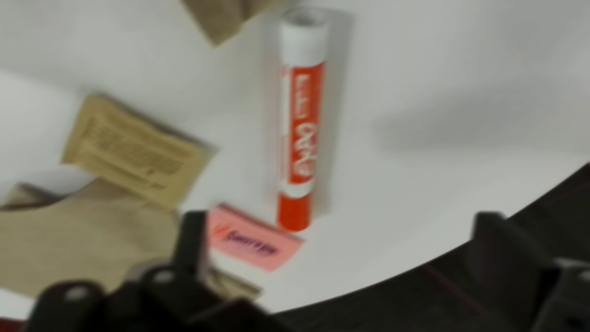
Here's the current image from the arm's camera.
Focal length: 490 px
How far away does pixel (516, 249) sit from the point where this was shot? 139 mm
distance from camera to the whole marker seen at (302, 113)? 213 mm
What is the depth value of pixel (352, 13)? 199 mm
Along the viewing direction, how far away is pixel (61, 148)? 234 mm
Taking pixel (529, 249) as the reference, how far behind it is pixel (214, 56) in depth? 72 mm
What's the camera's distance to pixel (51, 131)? 227 mm
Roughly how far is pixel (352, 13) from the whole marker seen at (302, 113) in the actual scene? 45 mm
